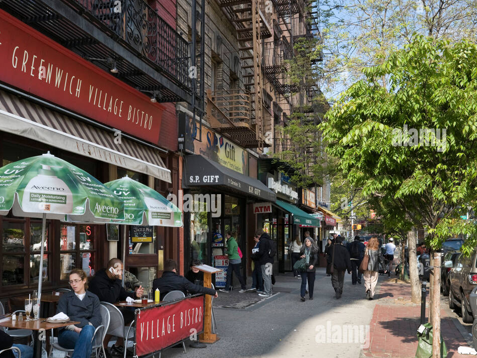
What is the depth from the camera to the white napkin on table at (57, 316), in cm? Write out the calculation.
Opposite edges: (47, 318), (69, 318)
Actual span across the line of sight ≈ 25.1 cm
Span in pixels = 69 - 47 = 22 px
Focal length ≈ 490 px
Distance = focal length × actual span / span in pixels = 490 × 25.1 / 22 = 559.0 cm
